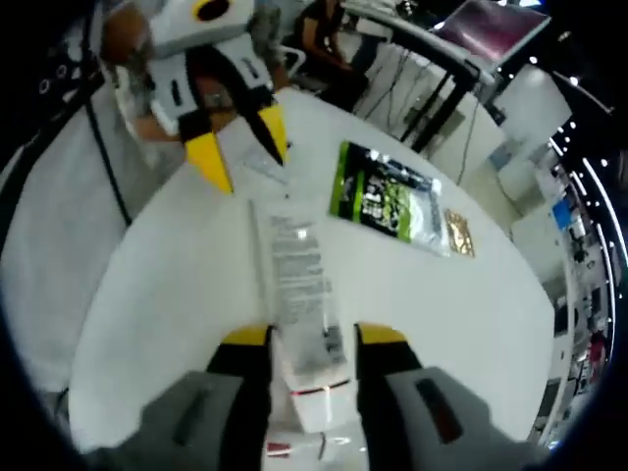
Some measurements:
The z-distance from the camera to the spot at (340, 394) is 0.127 m.
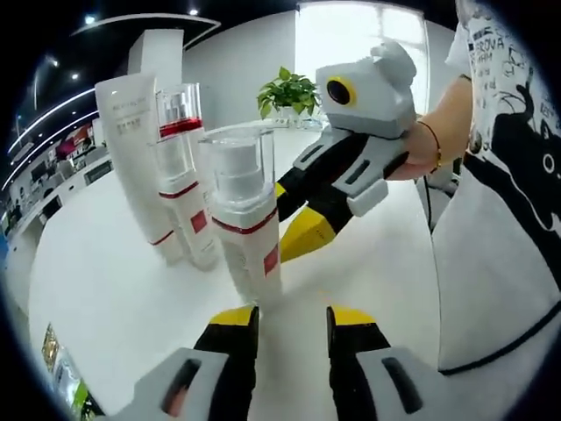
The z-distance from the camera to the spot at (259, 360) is 0.097 m.
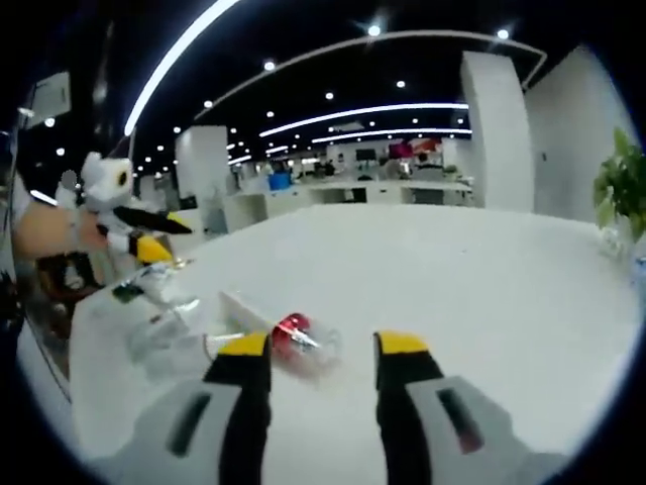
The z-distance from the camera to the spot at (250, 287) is 0.320 m.
